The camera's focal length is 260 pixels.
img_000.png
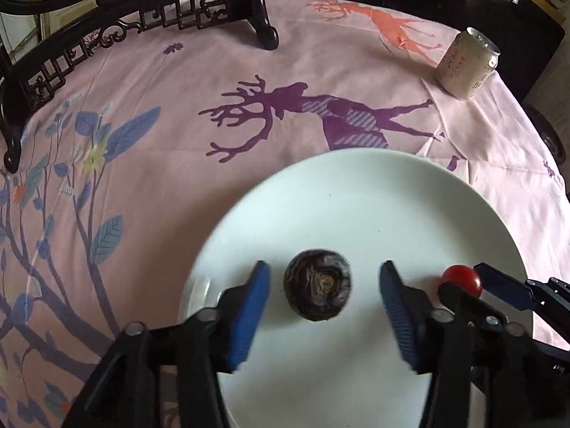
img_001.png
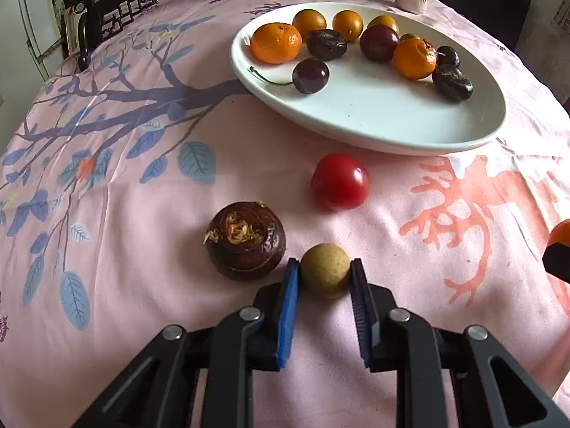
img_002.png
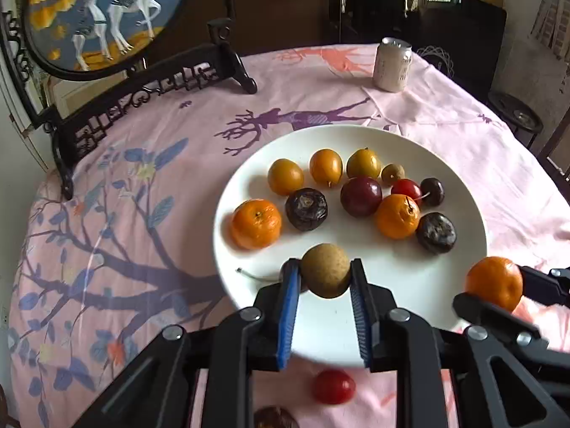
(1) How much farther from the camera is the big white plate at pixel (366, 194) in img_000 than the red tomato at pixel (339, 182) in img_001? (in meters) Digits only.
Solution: 0.052
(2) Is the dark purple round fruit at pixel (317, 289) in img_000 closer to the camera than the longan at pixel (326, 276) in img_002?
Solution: Nope
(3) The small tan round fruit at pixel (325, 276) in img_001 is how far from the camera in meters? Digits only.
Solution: 0.109
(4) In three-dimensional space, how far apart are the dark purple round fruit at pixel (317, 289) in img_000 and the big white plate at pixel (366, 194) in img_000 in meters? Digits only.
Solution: 0.079
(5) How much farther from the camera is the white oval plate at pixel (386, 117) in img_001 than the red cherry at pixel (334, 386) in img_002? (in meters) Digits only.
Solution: 0.040
